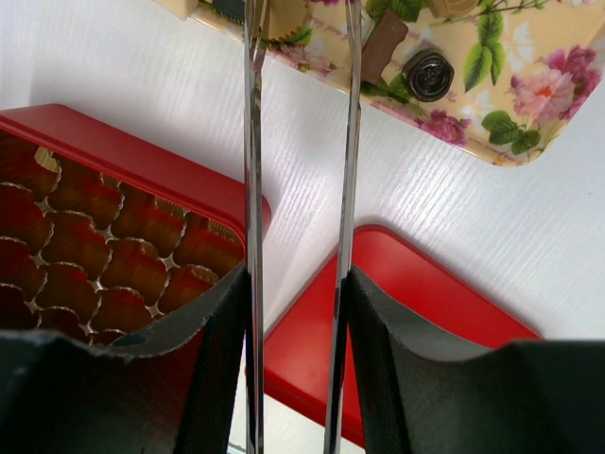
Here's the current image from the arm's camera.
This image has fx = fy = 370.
For a person standing where the camera is and facing the same way, which hand, right or left, is farther from the floral tray seen at x=526, y=59?
left

To get the floral tray seen at x=526, y=59 more centred, should the arm rotate the camera a bit right?
yes

